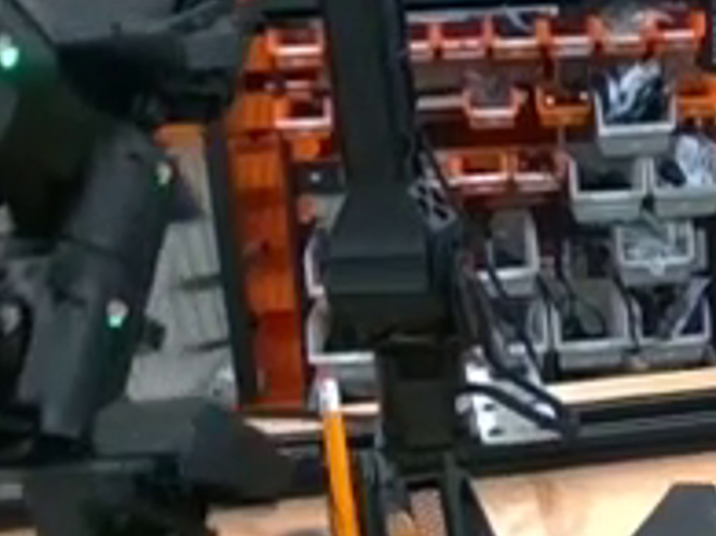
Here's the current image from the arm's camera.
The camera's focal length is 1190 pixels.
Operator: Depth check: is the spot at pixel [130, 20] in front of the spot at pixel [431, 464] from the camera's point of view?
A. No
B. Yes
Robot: B.
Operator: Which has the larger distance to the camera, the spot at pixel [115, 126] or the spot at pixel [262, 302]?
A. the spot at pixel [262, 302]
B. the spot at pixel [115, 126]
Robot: A.
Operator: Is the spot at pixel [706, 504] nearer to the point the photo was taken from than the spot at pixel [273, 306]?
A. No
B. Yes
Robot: B.
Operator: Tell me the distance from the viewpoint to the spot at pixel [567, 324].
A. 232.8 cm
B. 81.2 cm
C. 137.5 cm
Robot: A.
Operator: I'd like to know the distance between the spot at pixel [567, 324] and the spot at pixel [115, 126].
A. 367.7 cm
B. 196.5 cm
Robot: B.
